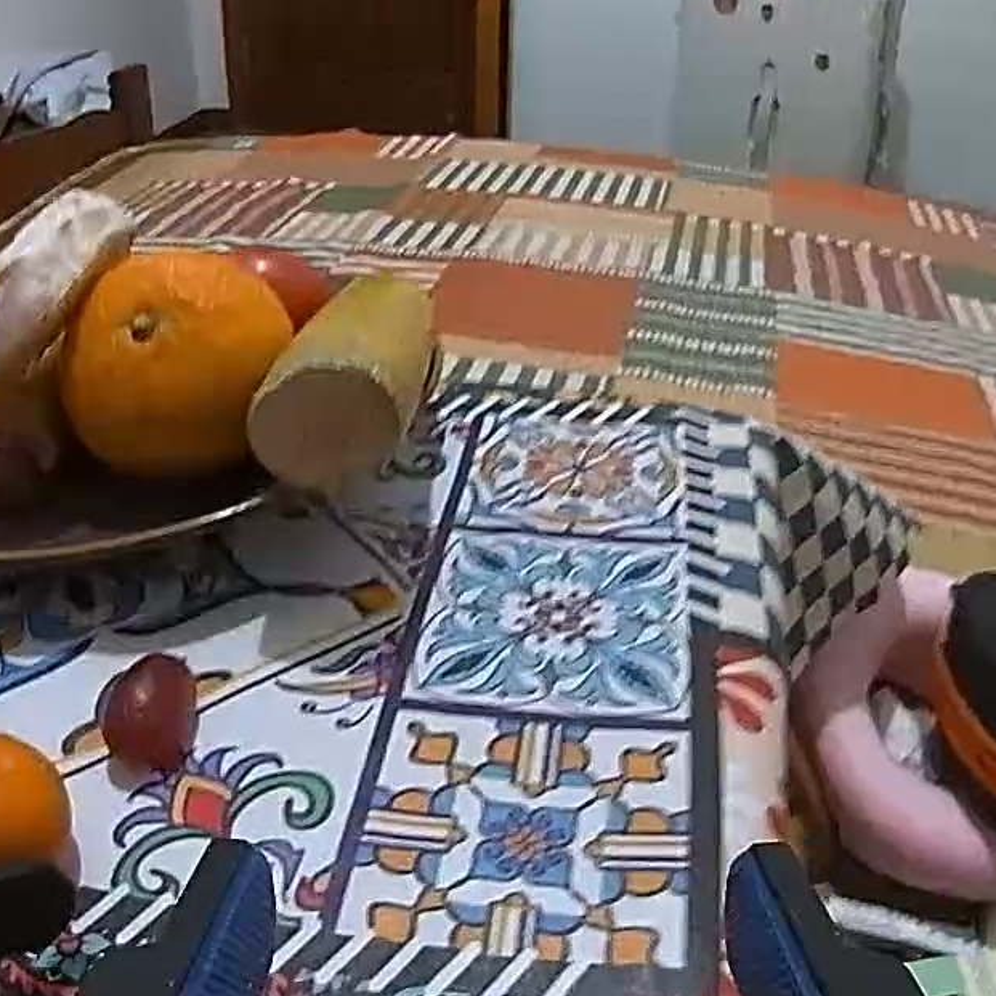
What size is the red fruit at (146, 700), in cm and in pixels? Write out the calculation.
Actual span ≈ 2.5 cm
Opposite edges: (146, 656), (146, 769)
Apparent span = 769 − 656 = 113 px
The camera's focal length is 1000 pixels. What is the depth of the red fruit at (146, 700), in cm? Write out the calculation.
Depth = focal length × actual span ÷ apparent span = 1000 × 2.5 ÷ 113 = 22.1 cm
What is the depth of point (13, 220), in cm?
105.3
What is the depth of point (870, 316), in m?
0.84
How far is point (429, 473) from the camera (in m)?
0.29
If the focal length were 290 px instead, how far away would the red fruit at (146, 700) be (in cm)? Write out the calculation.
Depth = focal length × actual span ÷ apparent span = 290 × 2.5 ÷ 113 = 6.4 cm
